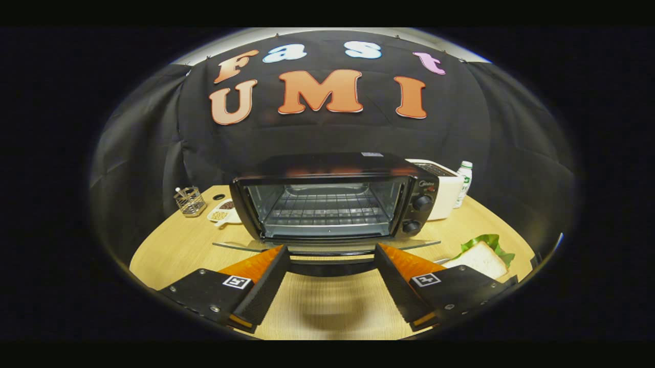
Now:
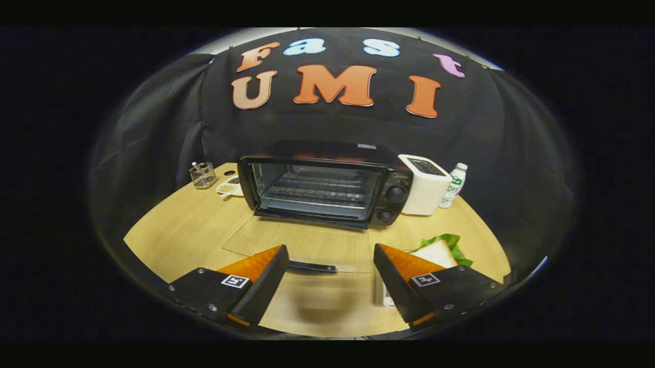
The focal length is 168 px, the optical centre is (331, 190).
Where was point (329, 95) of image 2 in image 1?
[316, 103]
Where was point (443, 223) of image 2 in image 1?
[461, 223]
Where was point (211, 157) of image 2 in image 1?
[196, 180]
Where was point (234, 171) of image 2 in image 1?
[224, 195]
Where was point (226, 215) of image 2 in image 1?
[227, 247]
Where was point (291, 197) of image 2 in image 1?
[297, 219]
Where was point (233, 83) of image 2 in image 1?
[211, 96]
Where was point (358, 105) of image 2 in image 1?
[348, 111]
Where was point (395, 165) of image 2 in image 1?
[416, 172]
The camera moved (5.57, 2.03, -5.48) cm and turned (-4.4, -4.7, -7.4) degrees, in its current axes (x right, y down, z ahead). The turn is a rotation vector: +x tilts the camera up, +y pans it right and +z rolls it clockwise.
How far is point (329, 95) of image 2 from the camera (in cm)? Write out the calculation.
In image 1: (316, 103)
Lens distortion: too large to triangulate
Estimated depth ≈ 68.0 cm
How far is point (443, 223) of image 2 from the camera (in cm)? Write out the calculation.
In image 1: (461, 223)
Lens distortion: too large to triangulate
Estimated depth ≈ 43.2 cm
